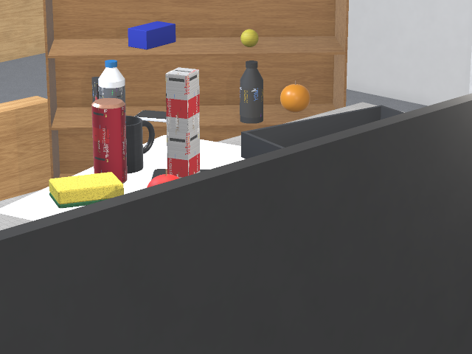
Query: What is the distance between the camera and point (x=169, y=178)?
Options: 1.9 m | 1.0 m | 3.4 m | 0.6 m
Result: 1.9 m
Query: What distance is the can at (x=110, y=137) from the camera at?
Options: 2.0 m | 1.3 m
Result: 2.0 m
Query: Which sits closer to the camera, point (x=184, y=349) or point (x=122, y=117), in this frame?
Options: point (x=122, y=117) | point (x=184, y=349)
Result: point (x=184, y=349)
